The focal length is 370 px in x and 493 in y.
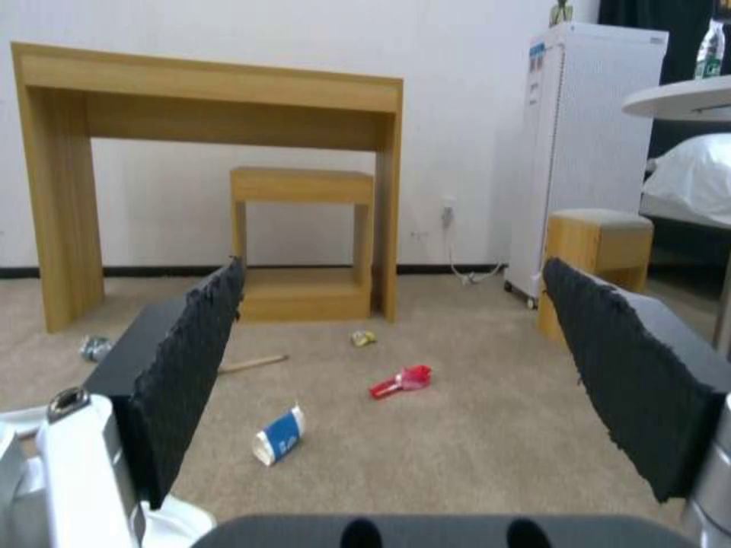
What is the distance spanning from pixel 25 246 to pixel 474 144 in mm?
2525

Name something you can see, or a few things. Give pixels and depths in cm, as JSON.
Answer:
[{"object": "white fridge", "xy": [582, 151], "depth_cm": 175.5}, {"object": "paper cup", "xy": [278, 436], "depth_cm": 89.1}]

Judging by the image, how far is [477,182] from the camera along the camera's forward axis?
2312 mm

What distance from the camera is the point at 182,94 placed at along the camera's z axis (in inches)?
53.42

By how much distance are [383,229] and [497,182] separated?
3.465ft

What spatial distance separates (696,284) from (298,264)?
262.6 centimetres

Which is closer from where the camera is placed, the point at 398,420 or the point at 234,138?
the point at 398,420

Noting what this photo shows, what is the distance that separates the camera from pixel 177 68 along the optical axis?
1341mm

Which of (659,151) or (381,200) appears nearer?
(381,200)

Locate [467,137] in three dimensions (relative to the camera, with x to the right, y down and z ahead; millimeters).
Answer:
(632, -644, 2256)

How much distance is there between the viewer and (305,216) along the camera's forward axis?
7.009 ft

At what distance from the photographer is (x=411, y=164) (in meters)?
2.219

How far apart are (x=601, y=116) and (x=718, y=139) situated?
1022 mm

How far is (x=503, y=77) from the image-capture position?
7.327ft

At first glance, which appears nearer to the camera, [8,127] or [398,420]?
[398,420]

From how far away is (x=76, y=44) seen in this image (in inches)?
70.81

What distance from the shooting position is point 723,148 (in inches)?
81.77

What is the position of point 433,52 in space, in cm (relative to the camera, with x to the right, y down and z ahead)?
(39.8, -99.0, 213.8)
